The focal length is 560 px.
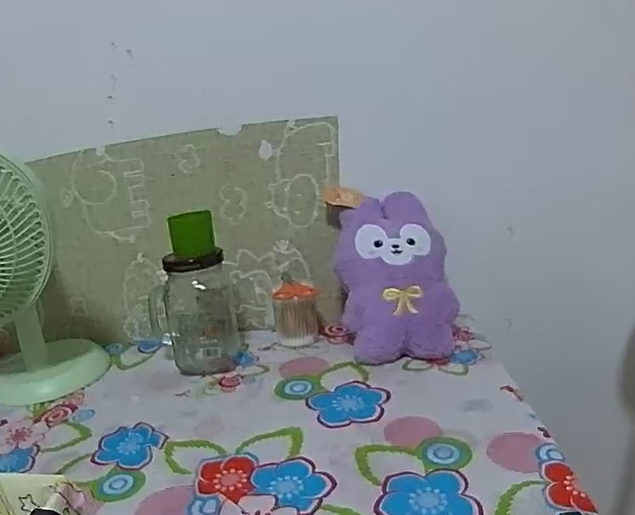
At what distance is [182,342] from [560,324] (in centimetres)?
54.5

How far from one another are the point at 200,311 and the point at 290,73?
1.074 feet

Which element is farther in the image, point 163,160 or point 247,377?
point 163,160

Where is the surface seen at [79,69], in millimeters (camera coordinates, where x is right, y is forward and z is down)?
(-319, 688, -270)

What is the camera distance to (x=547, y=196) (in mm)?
738

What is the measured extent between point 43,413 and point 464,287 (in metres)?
0.576

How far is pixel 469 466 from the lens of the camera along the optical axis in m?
0.415

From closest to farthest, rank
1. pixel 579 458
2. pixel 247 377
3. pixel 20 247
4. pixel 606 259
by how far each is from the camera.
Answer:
pixel 20 247
pixel 247 377
pixel 606 259
pixel 579 458

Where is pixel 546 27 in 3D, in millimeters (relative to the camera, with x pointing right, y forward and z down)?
(314, 684, -332)

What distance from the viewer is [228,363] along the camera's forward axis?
643mm

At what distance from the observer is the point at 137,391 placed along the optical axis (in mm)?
602

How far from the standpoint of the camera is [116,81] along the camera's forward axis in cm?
69.5

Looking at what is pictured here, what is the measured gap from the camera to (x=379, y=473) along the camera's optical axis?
0.421 m

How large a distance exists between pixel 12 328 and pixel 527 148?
80.4cm

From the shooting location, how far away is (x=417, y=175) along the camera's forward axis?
2.402 ft

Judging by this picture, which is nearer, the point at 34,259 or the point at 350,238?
the point at 34,259

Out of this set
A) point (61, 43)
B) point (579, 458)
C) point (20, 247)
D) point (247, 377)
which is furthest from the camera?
point (579, 458)

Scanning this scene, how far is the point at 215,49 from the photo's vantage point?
2.264 ft

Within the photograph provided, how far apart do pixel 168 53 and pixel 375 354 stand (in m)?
0.470

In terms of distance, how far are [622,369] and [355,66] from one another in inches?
24.43

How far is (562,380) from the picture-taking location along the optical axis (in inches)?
31.47

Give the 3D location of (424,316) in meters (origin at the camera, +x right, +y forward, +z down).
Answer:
(0.120, 0.619, 0.065)

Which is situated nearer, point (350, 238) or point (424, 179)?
point (350, 238)
